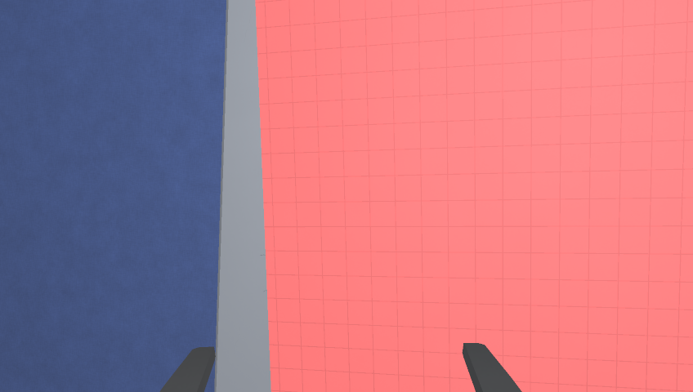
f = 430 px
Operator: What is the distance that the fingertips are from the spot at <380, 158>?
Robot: My estimate: 4.0 inches.
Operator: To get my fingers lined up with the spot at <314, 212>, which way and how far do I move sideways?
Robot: That's 0.4 inches to the left.
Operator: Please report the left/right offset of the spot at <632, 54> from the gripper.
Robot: 4.7 inches to the right to line up with the spot at <632, 54>.
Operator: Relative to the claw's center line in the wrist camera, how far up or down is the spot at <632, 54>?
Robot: You need 2.6 inches up.
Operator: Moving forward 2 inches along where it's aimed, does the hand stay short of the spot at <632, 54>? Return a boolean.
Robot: true
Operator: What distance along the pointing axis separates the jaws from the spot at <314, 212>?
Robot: About 3.7 inches.
